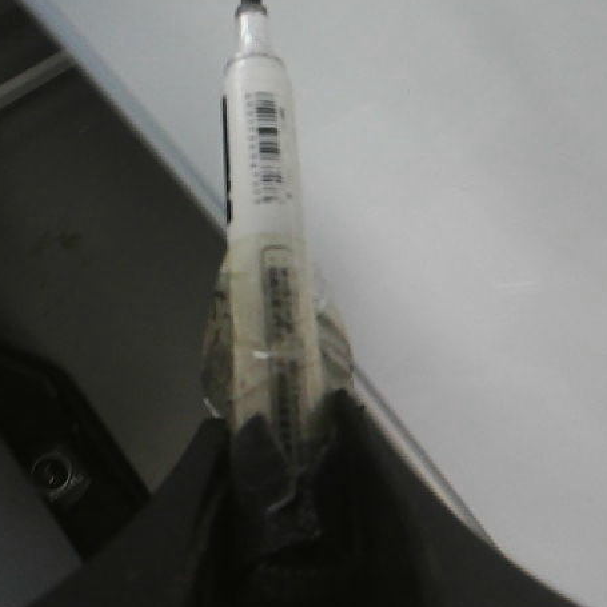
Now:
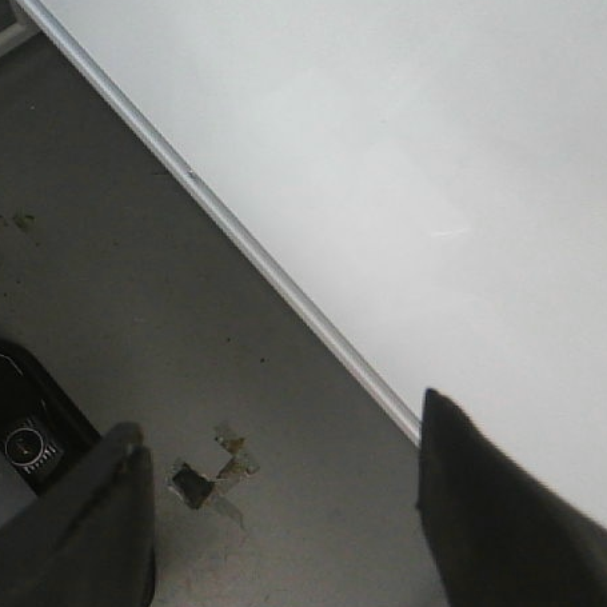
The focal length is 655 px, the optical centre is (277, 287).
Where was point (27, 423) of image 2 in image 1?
[56, 448]
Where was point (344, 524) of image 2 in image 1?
hidden
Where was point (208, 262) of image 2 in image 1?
hidden
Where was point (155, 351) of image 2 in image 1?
[191, 379]
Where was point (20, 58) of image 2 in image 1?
[75, 77]
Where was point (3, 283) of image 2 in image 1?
[44, 301]
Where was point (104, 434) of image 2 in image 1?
[135, 462]
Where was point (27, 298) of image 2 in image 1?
[66, 317]
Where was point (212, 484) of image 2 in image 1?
hidden
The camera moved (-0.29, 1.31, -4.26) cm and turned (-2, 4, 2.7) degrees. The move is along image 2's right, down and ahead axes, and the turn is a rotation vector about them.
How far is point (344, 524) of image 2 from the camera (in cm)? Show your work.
Same point in image 1: hidden, so can't triangulate
Depth by eye ≈ 107.5 cm
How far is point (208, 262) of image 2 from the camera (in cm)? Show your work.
Same point in image 1: hidden, so can't triangulate
Depth by eye ≈ 116.0 cm
